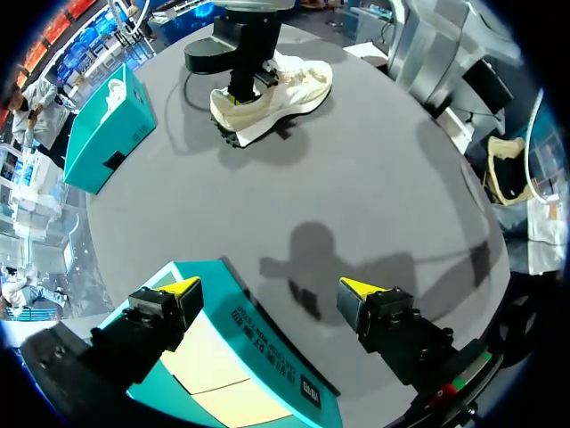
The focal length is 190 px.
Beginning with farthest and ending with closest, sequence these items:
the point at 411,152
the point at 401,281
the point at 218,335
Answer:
the point at 411,152 → the point at 401,281 → the point at 218,335

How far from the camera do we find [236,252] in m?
0.309

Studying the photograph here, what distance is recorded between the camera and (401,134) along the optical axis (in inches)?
12.88

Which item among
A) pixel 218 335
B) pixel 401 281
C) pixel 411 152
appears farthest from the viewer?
pixel 411 152

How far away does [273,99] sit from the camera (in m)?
0.281

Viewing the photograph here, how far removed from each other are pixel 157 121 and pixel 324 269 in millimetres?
550

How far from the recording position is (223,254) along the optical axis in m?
0.310

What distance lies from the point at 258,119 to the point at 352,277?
0.318m

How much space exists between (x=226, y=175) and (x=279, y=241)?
0.157 m

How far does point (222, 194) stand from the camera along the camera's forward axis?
333 mm

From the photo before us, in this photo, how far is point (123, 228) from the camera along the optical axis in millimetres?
341

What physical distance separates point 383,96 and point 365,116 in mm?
107

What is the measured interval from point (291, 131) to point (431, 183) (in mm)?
318

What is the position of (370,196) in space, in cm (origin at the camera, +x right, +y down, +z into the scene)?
(16.2, -3.0, 30.8)

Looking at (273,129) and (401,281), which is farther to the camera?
(273,129)

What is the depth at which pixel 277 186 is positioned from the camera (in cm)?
32.7

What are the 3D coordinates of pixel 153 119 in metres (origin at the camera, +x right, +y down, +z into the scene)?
(-0.346, -0.258, 0.387)

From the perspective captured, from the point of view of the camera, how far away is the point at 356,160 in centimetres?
32.3

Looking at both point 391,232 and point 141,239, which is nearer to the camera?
point 391,232

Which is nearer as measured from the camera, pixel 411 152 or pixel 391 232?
pixel 391 232

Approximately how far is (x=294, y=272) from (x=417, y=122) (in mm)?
449

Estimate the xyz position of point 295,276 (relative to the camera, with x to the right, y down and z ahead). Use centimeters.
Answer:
(2.6, 10.2, 29.3)

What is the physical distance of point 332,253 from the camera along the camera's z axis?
0.969 feet
